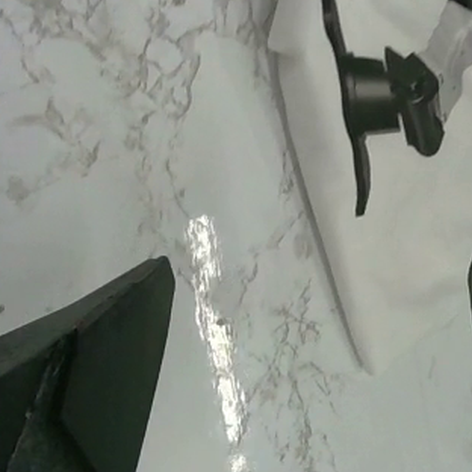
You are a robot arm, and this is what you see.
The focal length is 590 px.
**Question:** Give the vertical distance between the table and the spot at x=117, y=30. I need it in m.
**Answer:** ~0.000 meters

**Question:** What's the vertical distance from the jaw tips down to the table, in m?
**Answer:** ~0.102 meters

